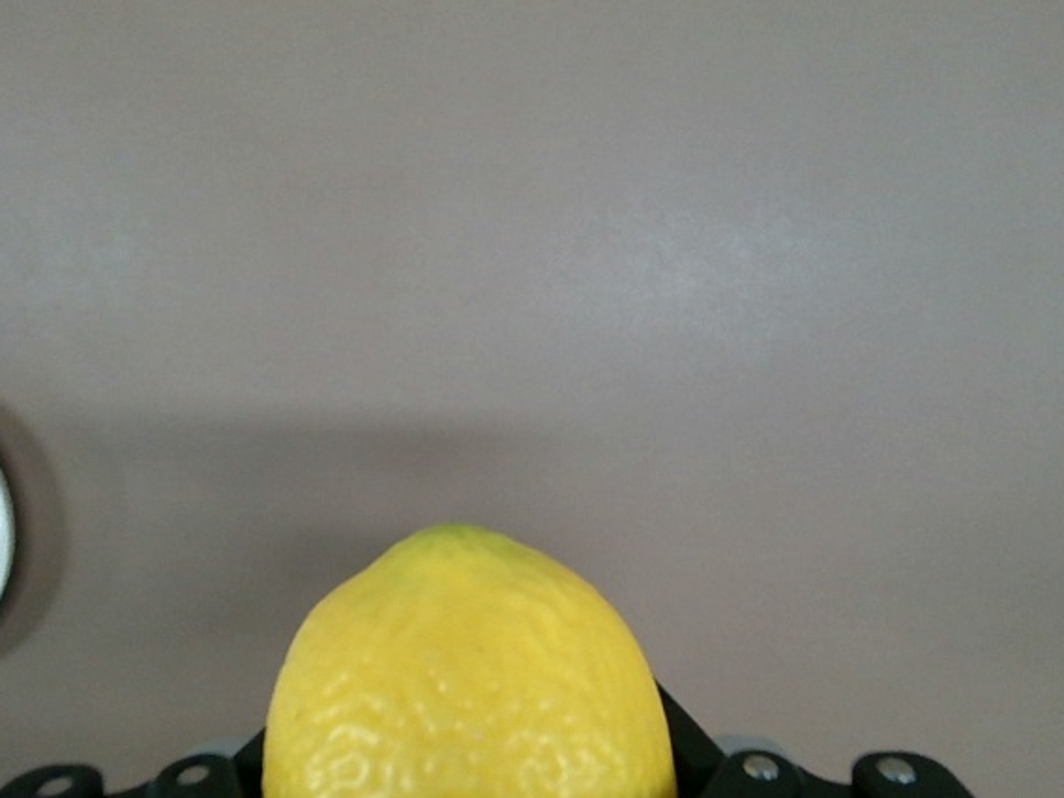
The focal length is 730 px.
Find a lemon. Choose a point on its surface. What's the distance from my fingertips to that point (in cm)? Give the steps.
Where the fingertips would meet: pixel (492, 680), depth: about 16.4 cm
Lemon: pixel (467, 714), depth: about 10.7 cm
Ahead = object depth - fingertip depth = 10.7 - 16.4 = -5.7 cm
Right of the fingertips: about 0.0 cm
Down from the fingertips: about -1.6 cm
Straight-line distance = sqrt(ahead^2 + right^2 + down^2) = sqrt((-5.7)^2 + 0.0^2 + (-1.6)^2) = 5.9 cm
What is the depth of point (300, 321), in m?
0.423
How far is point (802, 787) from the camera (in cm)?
10.6
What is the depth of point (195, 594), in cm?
44.4
